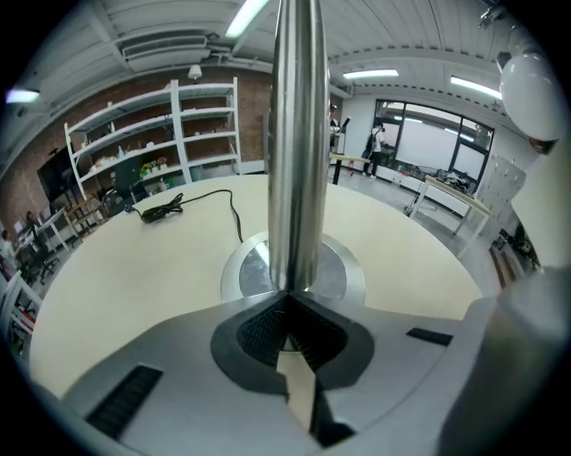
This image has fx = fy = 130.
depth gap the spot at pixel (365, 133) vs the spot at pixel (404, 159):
0.56 m
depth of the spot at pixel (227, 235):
0.21 m
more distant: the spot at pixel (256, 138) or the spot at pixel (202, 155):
the spot at pixel (256, 138)
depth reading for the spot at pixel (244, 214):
0.27 m
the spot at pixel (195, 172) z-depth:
2.06 m
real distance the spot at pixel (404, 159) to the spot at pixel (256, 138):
4.16 m
